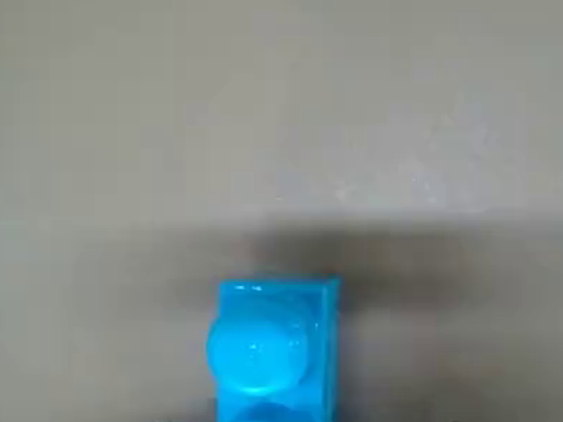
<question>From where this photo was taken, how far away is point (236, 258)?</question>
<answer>Roughly 0.195 metres.</answer>
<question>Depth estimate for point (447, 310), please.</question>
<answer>0.180 metres, roughly.</answer>
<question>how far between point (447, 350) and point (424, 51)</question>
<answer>I get 0.101 metres.</answer>
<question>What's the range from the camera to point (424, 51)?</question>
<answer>Estimated at 0.185 metres.</answer>
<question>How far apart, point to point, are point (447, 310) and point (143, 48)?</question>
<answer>It comes to 0.139 metres.</answer>
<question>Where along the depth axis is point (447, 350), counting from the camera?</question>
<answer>Its depth is about 0.179 metres.</answer>
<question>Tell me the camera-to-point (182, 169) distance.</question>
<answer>About 0.200 metres from the camera.</answer>
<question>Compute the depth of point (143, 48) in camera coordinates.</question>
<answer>0.204 metres from the camera.</answer>
